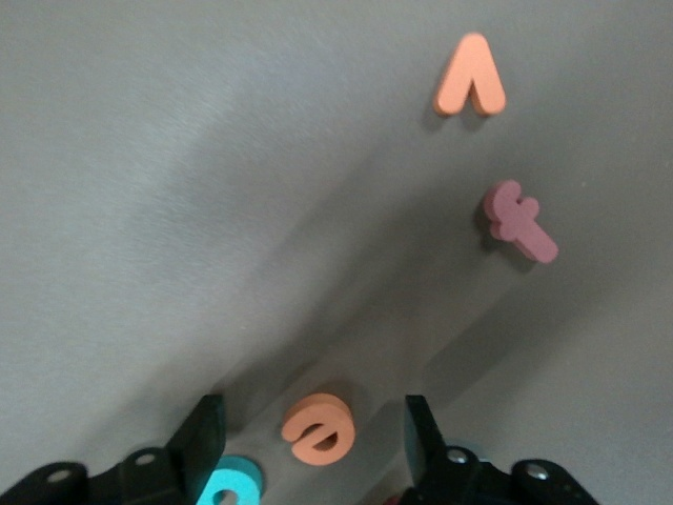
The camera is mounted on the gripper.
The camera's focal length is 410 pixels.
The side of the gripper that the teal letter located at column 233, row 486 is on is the left.
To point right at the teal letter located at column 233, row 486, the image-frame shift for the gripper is down.
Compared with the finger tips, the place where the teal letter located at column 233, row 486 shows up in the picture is lower.
